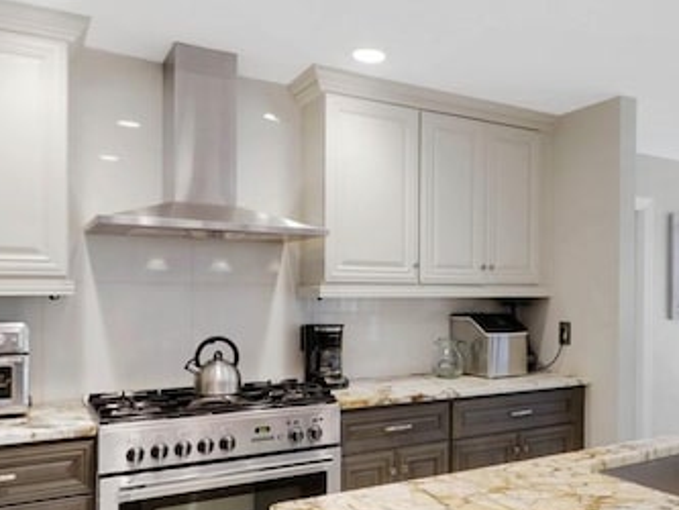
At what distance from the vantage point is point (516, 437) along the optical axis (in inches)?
120

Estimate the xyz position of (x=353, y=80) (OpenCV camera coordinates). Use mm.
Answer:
(84, -805, 3141)

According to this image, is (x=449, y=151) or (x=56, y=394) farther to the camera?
(x=449, y=151)

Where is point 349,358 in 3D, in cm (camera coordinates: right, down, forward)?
(6, 55, 338)

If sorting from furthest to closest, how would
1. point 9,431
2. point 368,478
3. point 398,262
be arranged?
1. point 398,262
2. point 368,478
3. point 9,431

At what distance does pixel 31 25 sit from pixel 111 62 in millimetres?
453

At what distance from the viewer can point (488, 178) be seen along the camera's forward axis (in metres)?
3.48

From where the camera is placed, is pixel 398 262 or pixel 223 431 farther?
pixel 398 262

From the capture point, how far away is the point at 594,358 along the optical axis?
3.25 metres

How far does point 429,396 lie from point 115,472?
130 cm

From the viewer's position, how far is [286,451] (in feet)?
8.39

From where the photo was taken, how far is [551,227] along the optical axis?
3616mm

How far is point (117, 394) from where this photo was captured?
2804 millimetres

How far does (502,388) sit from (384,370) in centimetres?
70

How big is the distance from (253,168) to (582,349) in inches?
76.6

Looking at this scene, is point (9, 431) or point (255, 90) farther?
point (255, 90)

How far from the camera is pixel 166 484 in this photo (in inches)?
92.9

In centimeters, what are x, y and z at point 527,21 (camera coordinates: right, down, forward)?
(72, -88, 249)

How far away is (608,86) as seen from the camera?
315 centimetres

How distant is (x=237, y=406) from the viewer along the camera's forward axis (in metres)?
2.54

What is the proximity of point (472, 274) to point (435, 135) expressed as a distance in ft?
2.44

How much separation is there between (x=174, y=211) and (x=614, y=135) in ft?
7.17

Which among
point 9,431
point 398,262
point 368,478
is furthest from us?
point 398,262
